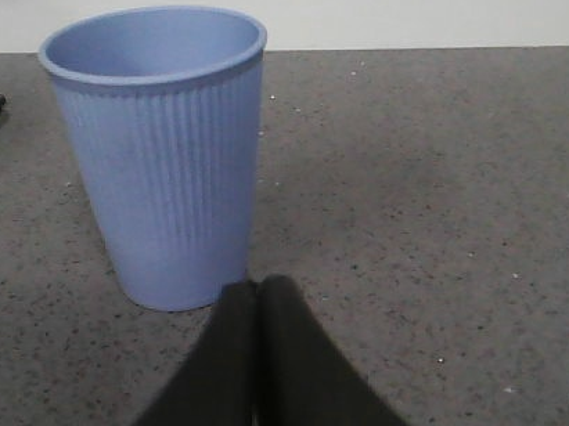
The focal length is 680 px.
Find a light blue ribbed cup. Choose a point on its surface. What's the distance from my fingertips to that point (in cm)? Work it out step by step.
Where the fingertips would meet: at (265, 330), depth ≈ 11.7 cm
Light blue ribbed cup: at (155, 85), depth ≈ 21.5 cm
Forward = object depth - fingertip depth = 21.5 - 11.7 = 9.8 cm
Right of the fingertips ≈ -3.4 cm
Down from the fingertips ≈ -5.1 cm
Straight-line distance = sqrt(forward^2 + right^2 + down^2) = sqrt(9.8^2 + (-3.4)^2 + (-5.1)^2) = 11.6 cm
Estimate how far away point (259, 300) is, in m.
0.10
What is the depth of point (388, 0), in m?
0.52
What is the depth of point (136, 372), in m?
0.25
